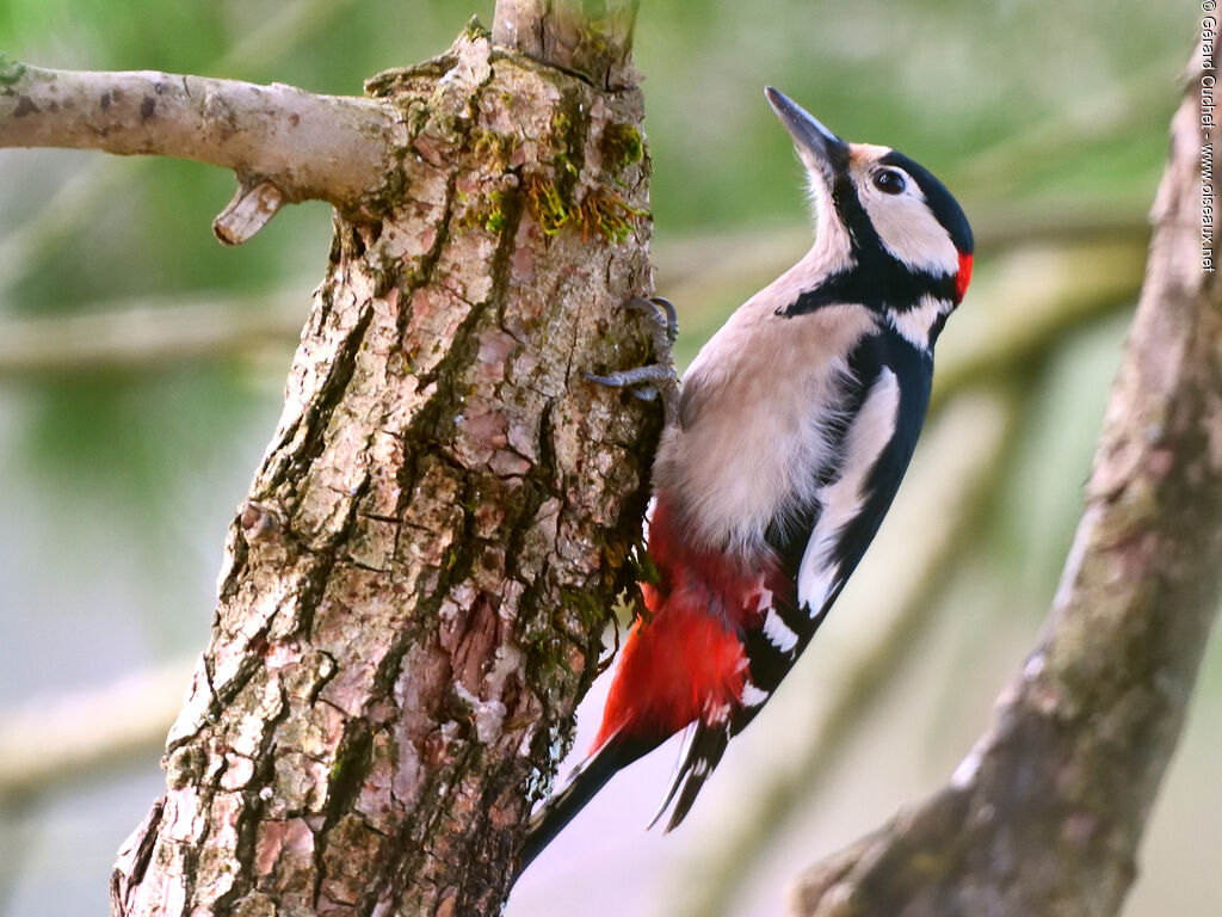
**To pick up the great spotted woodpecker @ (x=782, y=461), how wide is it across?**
~7.9 centimetres.

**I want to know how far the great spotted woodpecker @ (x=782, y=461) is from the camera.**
~43.7 centimetres.

